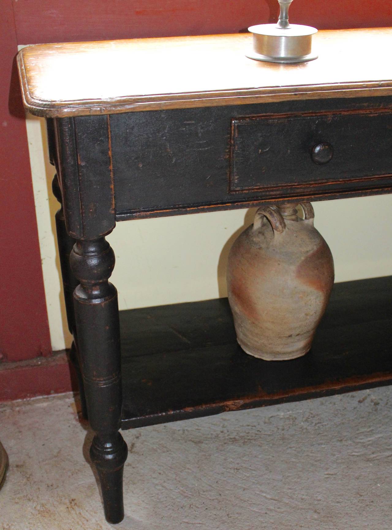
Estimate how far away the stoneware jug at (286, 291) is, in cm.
121.0
